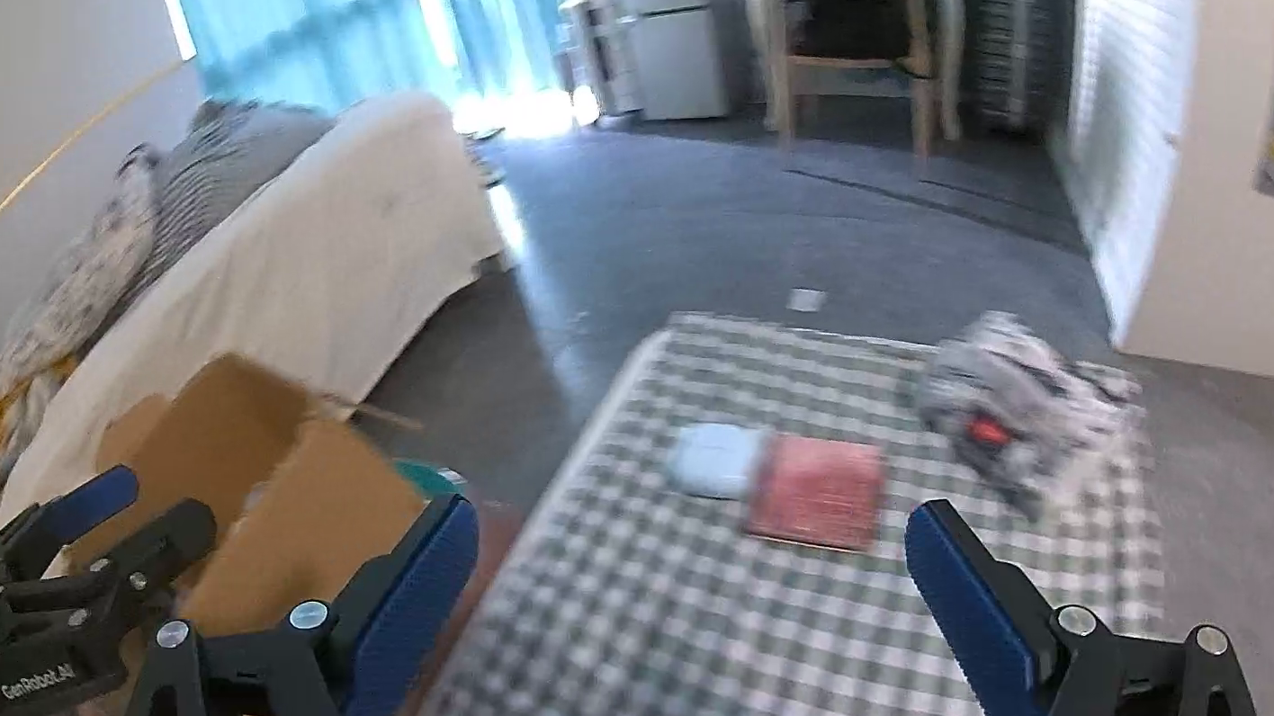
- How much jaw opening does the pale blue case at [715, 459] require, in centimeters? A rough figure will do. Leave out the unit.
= 6
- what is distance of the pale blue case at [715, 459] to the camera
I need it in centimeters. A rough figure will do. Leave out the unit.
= 32
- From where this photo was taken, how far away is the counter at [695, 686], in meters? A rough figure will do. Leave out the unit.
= 0.23
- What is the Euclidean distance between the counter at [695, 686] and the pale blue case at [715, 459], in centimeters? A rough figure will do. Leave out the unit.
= 13
